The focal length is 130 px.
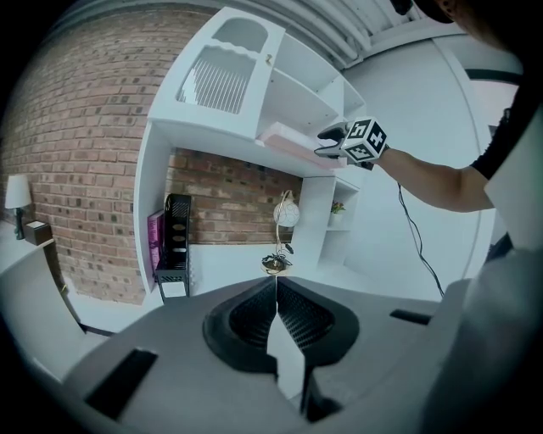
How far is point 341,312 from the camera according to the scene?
4.8 centimetres

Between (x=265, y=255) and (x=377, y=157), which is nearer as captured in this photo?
(x=377, y=157)

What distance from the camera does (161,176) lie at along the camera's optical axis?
375 millimetres

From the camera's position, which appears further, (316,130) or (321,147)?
(316,130)

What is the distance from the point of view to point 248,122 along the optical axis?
0.310 metres

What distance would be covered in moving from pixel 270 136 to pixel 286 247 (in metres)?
0.502

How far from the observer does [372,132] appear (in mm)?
193

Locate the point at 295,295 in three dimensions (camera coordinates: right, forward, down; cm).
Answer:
(1.6, 7.5, 5.3)

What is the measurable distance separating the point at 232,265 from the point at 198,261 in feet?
0.532

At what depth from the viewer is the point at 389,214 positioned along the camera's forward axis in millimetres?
615

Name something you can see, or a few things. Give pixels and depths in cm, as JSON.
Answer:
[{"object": "round white globe", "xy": [287, 214], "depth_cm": 58.6}]

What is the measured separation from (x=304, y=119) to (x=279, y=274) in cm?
82.7

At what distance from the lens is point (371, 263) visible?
26.13 inches

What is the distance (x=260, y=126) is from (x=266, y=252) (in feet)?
2.159

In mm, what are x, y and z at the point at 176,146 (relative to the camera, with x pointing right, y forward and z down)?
(-396, 424, -289)

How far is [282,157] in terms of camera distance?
448 mm

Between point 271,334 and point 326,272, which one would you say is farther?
point 326,272

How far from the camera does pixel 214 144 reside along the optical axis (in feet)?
1.300
